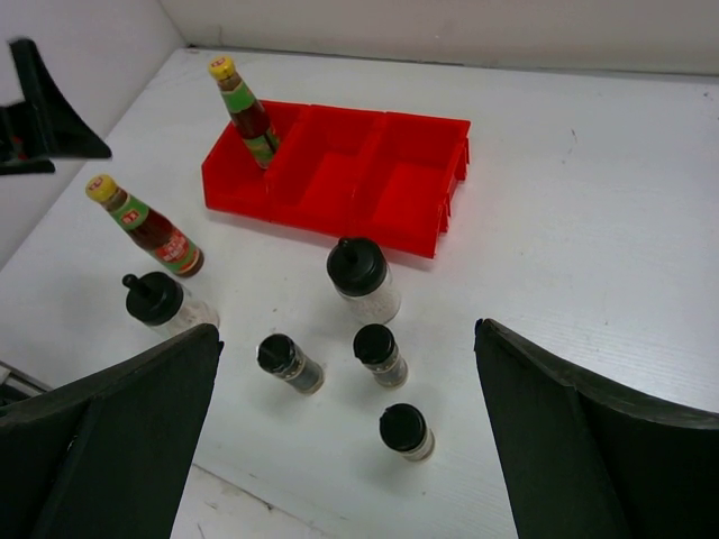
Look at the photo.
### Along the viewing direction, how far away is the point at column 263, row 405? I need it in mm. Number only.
529

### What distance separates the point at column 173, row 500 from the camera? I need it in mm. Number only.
113

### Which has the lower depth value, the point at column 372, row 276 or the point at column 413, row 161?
point at column 372, row 276

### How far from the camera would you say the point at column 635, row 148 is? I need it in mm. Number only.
581

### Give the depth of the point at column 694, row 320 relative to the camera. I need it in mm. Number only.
464

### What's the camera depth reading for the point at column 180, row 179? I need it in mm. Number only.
757

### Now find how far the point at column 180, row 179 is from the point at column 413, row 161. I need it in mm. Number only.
404

